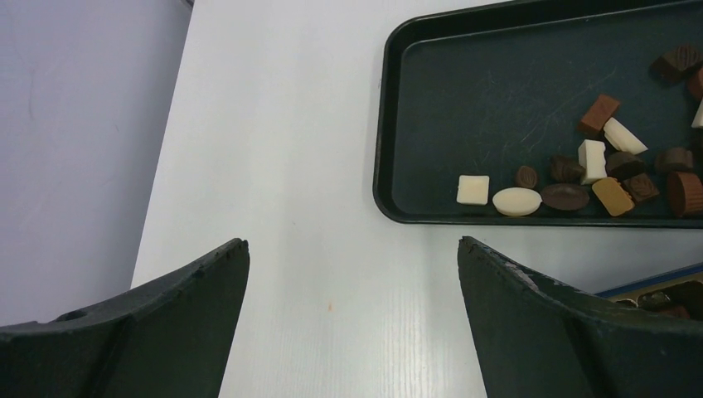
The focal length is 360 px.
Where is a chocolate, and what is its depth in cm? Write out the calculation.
Pixel: (564, 196)
Edge pixels: (564, 183), (564, 210)
Size in pixels = 210 - 183 = 27 px
Real size: about 2.3 cm
Distance = focal length * real size / size in pixels = 360 * 2.3 / 27 = 30.7 cm
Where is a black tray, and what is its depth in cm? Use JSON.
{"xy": [499, 70], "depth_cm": 37.9}
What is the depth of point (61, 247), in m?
0.421
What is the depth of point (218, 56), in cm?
53.4
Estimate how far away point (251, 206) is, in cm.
43.3
